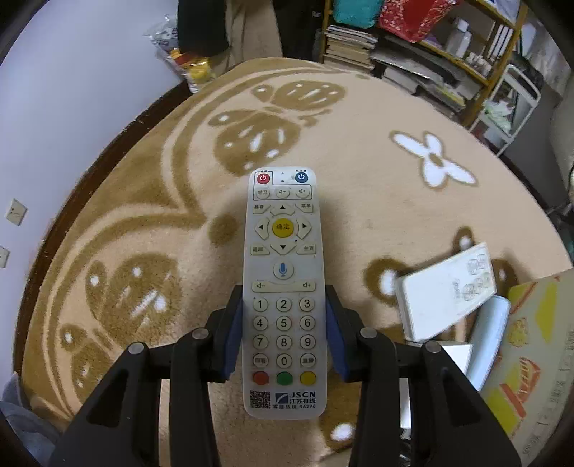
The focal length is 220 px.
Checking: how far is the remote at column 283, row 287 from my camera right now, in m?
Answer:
Around 0.107 m
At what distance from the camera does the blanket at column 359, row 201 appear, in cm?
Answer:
Around 16.4 cm
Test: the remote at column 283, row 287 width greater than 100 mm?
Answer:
No
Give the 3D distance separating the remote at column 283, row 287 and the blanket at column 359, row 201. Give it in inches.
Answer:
Around 3.8 in
